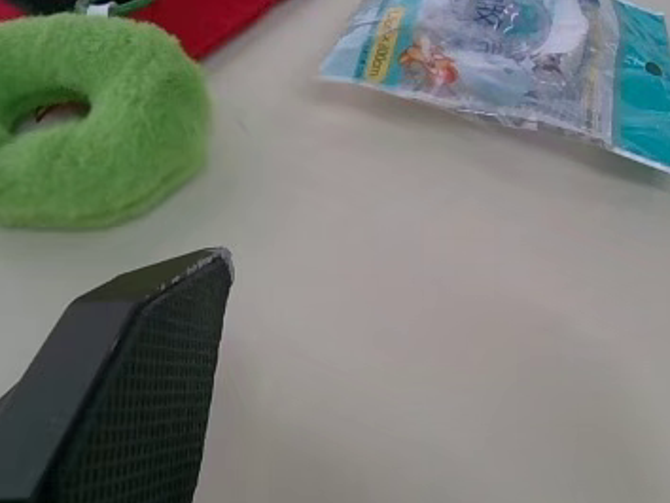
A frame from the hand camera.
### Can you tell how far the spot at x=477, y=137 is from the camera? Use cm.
18.0 centimeters from the camera.

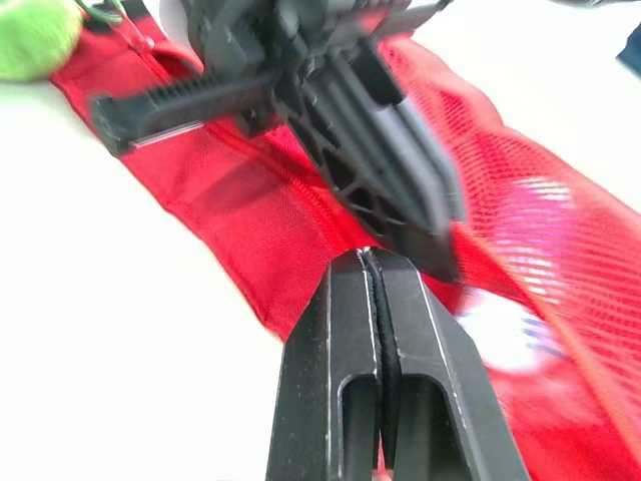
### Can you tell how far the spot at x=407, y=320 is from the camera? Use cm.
6.5 centimeters from the camera.

